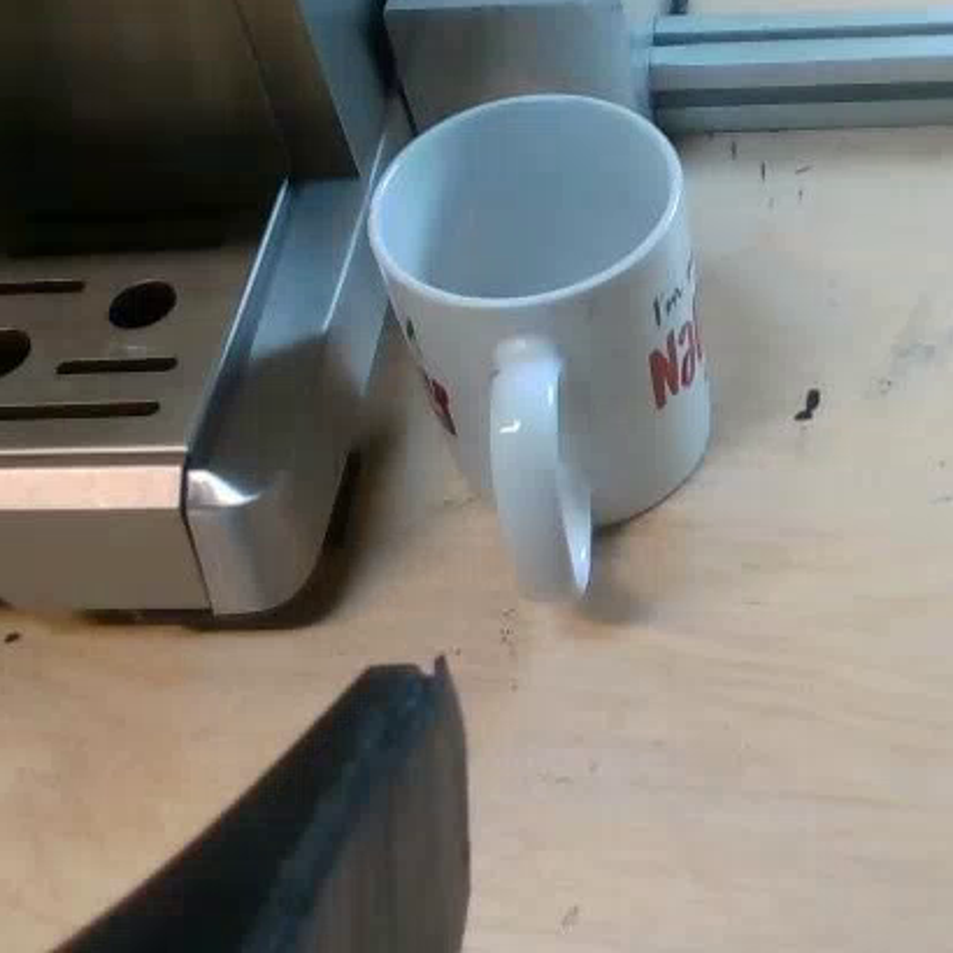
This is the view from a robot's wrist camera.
<question>Roughly how long would you say the mug is (centimeters)?</question>
<answer>Roughly 12.1 cm.</answer>
<question>Taking depth into account, what's the distance between the mug at x=531, y=219 and the handle at x=540, y=489 (centimeters)?</question>
<answer>Roughly 10.6 cm.</answer>
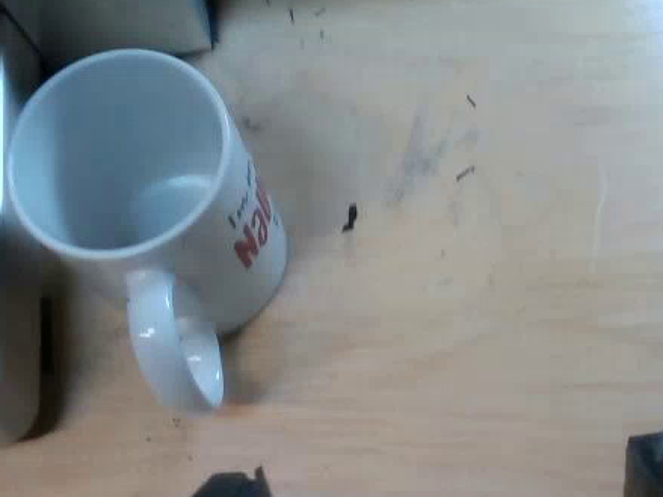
<question>Taking depth into account, what's the distance between the handle at x=171, y=334 and the mug at x=135, y=180 (centimeters)?</question>
<answer>Roughly 10.3 cm.</answer>
